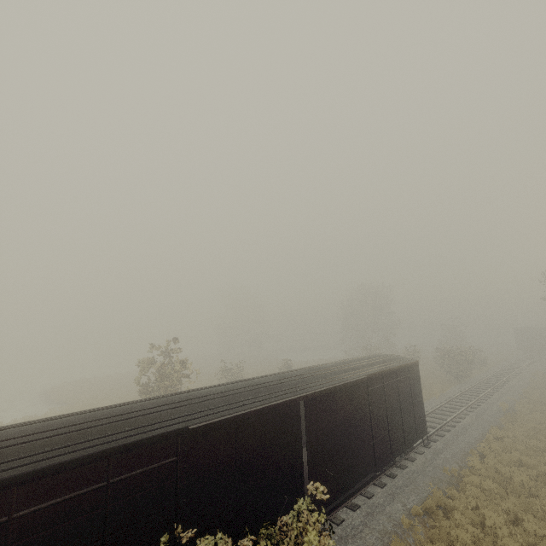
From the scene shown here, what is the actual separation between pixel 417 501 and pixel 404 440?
2132 millimetres

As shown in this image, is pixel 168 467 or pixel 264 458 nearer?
pixel 168 467

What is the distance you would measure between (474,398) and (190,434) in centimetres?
2703

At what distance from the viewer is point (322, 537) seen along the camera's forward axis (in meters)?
4.78

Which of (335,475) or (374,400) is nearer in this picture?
(335,475)

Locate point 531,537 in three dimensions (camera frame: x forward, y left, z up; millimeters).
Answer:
(9070, -8603, -8801)

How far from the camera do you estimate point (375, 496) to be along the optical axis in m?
11.0

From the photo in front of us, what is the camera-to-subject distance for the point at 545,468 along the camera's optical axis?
12742 mm

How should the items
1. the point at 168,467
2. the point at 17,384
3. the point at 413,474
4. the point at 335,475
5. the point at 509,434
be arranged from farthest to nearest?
the point at 17,384, the point at 509,434, the point at 413,474, the point at 335,475, the point at 168,467

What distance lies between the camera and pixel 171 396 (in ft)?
26.5

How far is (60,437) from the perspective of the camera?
541 cm

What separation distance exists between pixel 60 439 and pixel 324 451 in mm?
7351

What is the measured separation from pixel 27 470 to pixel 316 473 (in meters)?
7.44

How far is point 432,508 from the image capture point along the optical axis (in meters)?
10.4

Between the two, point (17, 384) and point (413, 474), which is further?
point (17, 384)

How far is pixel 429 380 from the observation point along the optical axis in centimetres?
3269

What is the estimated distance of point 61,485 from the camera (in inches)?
185

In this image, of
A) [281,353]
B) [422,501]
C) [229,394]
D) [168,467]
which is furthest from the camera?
[281,353]
